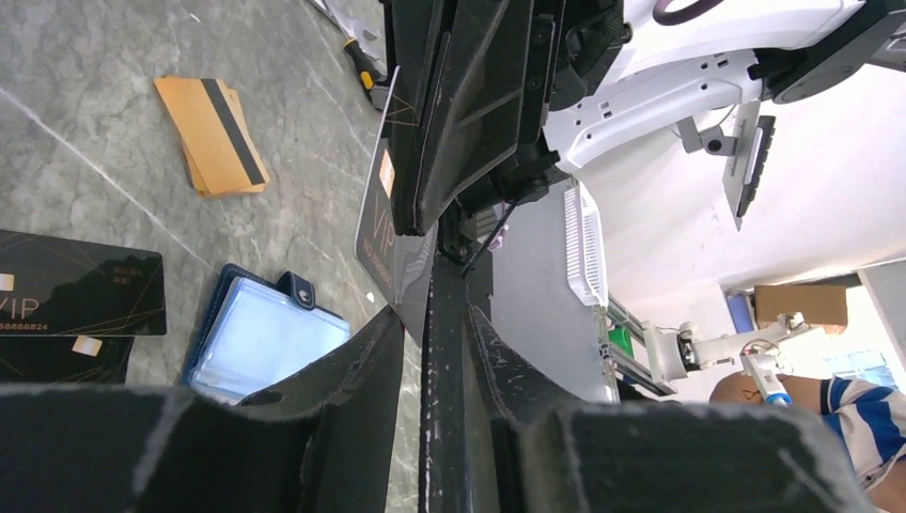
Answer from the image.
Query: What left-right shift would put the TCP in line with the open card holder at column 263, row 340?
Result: For the fingers to line up with the open card holder at column 263, row 340, the hand should shift 11.9 centimetres left.
